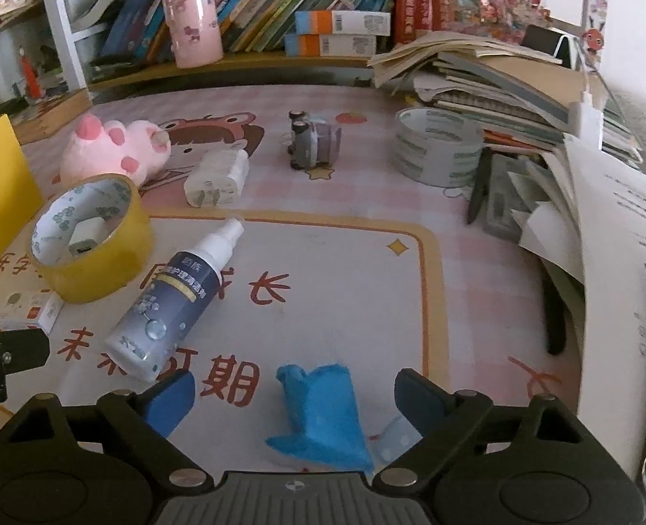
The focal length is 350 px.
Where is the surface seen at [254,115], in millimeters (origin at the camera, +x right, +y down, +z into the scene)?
(-84, -188, 424)

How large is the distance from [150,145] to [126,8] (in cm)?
54.3

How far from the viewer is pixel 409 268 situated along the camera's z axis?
0.228 m

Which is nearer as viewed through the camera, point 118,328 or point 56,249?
point 118,328

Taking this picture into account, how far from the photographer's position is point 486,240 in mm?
247

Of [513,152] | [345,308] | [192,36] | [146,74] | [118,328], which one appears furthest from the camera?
[146,74]

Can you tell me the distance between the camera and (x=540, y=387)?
16.3cm

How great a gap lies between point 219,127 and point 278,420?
14.18 inches

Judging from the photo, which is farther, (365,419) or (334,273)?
(334,273)

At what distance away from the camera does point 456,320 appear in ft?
0.647

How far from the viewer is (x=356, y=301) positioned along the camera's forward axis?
0.683 feet

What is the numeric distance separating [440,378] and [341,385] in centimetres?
5.8

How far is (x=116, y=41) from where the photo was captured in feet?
1.855

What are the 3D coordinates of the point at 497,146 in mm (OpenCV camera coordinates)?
(183, -122, 331)

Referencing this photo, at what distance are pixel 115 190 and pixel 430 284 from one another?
22.9 centimetres

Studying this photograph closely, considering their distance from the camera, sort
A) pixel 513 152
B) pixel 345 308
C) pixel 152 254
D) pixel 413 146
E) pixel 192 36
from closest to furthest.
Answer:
pixel 345 308, pixel 152 254, pixel 413 146, pixel 513 152, pixel 192 36

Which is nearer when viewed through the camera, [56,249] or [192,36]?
[56,249]

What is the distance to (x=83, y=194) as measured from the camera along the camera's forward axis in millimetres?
222

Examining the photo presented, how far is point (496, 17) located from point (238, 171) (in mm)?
476

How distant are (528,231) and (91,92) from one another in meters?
0.793

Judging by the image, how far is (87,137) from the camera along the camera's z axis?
23.1 cm

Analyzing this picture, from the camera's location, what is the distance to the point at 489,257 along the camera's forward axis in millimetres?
235

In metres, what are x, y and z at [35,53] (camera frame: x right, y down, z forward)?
(-0.863, -0.685, 0.700)
